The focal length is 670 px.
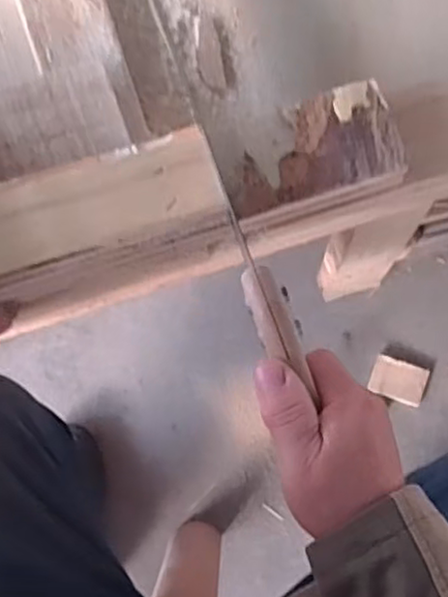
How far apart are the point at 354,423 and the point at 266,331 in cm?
6.9

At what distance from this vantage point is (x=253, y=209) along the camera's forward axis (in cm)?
41.1

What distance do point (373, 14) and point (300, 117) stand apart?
0.366 feet

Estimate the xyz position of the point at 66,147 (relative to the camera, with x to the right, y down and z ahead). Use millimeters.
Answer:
(-88, -83, 426)

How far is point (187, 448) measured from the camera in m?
0.982

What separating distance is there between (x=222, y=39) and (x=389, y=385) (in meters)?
0.639

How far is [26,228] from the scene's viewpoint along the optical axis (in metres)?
0.397

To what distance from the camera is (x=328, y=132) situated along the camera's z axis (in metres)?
0.415

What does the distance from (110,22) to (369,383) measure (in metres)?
0.662

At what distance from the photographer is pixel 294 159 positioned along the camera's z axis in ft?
1.352

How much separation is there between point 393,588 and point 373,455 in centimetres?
7.1

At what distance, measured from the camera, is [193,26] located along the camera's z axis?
0.472m

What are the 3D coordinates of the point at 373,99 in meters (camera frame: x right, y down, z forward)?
(0.091, -0.116, 0.420)

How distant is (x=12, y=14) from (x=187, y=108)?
0.123 metres

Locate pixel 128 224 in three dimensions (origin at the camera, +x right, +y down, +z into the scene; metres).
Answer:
(-0.050, -0.037, 0.394)

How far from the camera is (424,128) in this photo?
0.434 m

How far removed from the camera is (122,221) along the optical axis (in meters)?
0.395

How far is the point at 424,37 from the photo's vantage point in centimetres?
47.0
